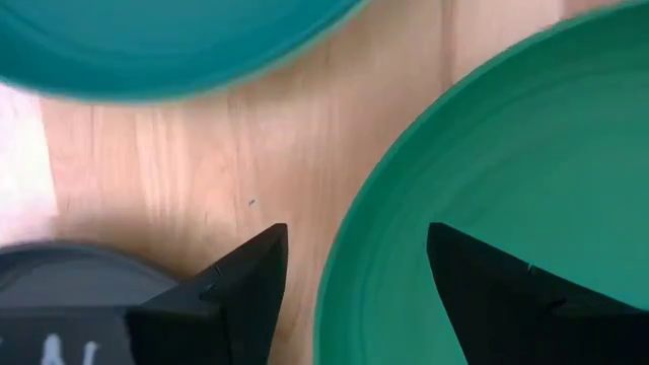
Based on the hand-eye camera, up or down to aim at the top green plate at 517,165?
=> Should be up.
What forward advance puts the fingertips level with the top green plate at 517,165?
=> 40 millimetres in the pointing direction.
If the gripper were to line up with the top green plate at 517,165, would it shift left or right?
=> Hmm, right.
